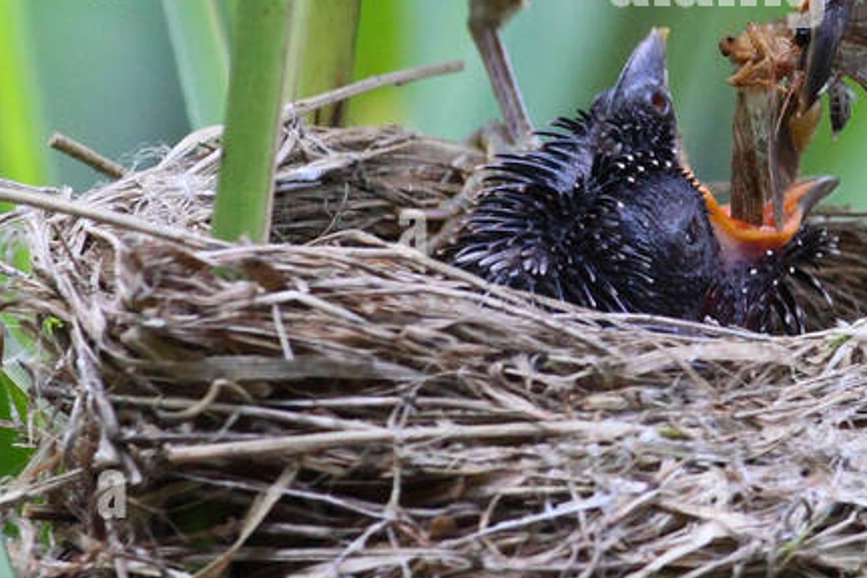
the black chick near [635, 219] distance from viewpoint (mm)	285
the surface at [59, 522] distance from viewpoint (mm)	222
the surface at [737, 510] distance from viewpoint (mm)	223
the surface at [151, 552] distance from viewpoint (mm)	217
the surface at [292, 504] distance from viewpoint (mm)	220
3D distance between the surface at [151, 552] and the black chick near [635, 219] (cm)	8
